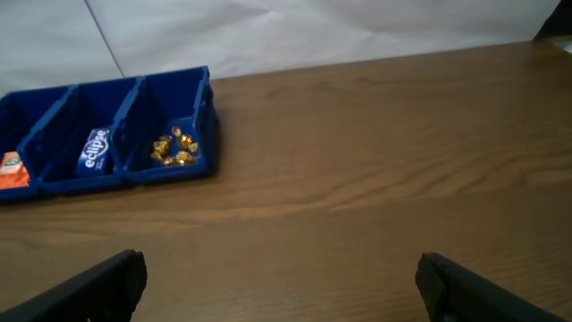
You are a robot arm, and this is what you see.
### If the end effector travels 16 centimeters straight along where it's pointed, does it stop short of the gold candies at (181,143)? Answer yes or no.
Yes

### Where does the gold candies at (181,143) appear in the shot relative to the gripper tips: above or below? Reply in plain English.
The gold candies at (181,143) appears above the gripper tips in the shot.

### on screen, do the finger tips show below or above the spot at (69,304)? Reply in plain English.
In the camera image, the finger tips are above the spot at (69,304).

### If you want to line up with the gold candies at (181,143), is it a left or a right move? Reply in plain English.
Going by the photo, left.

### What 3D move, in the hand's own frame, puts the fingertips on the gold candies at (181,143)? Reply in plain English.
Shift 15.0 centimeters to the left, 9.6 centimeters down and 30.0 centimeters forward.

